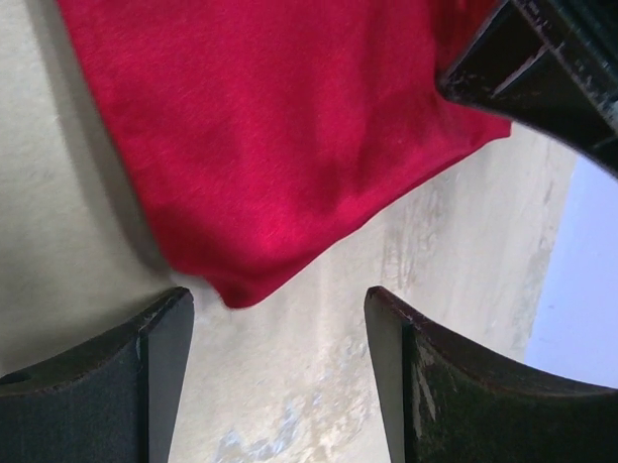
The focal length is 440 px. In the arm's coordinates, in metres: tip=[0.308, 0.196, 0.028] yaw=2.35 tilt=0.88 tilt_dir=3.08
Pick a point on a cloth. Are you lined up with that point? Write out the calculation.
Cloth: at (281, 120)
Where the gripper would land if lowered straight down: (256, 283)
Error right in the image ≈ 0.017 m
Error up in the image ≈ 0.055 m
Image right, in the arm's axes = (cos(yaw), sin(yaw)) = (cos(2.35), sin(2.35)) = (-0.703, 0.711)
Image up, in the arm's axes = (-sin(yaw), cos(yaw)) = (-0.711, -0.703)
Move = error right × image right + error up × image up = 0.017 × (-0.703, 0.711) + 0.055 × (-0.711, -0.703) = (-0.051, -0.027) m
Target = tip + move = (0.308, 0.196) + (-0.051, -0.027) = (0.257, 0.169) m
Distance to move = √((-0.051)² + (-0.027)²) = 0.058 m
Lined up (within 0.02 m)? 0.058 ≥ 0.02, so no
